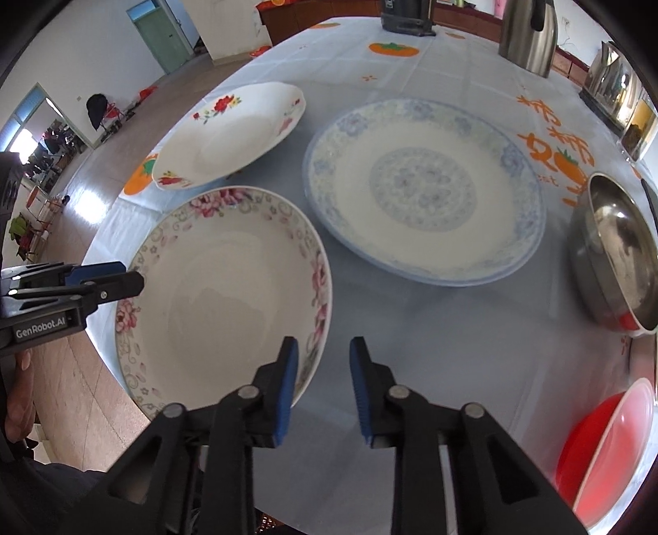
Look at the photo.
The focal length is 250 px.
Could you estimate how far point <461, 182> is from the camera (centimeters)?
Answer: Roughly 16.2cm.
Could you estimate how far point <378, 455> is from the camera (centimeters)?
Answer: Roughly 11.9cm.
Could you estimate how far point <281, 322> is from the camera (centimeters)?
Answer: Roughly 15.2cm.
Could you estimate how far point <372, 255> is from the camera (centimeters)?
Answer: Roughly 12.8cm.
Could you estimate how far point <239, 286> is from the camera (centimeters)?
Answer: Roughly 16.9cm.
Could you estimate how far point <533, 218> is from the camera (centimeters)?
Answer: Roughly 12.1cm.
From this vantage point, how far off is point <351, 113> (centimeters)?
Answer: It's roughly 17.5cm from the lens.
